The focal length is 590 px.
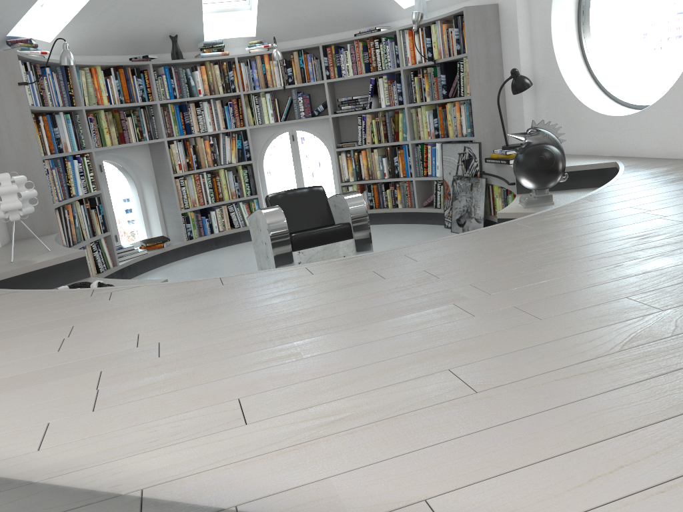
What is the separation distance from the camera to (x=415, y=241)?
223 inches

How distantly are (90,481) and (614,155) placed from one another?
4.37m

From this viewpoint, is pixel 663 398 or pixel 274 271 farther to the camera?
pixel 274 271

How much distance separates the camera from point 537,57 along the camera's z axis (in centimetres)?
514

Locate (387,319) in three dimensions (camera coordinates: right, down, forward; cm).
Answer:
(13, 24, 174)

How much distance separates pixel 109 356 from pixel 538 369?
1210mm

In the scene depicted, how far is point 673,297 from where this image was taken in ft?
5.27

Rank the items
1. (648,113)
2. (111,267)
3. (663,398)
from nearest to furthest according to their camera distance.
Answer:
1. (663,398)
2. (648,113)
3. (111,267)

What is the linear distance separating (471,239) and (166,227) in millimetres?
4705

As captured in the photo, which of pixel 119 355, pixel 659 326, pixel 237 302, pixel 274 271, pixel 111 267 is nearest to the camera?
pixel 659 326

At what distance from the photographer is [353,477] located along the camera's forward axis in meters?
1.01

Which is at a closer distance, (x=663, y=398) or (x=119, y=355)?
(x=663, y=398)

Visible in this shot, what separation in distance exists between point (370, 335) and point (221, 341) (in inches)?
17.8

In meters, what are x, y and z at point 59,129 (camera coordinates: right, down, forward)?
(-2.41, -0.93, 5.03)

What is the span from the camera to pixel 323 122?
6.96 meters

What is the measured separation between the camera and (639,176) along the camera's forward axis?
349 cm

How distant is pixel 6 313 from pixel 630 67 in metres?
23.0

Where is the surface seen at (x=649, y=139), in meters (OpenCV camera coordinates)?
(2.16, -0.69, 4.14)

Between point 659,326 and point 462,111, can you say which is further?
point 462,111

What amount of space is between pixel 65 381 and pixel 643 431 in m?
1.40

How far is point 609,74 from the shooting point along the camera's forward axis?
837 inches

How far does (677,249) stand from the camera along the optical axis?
2.02 m

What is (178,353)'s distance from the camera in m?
1.70
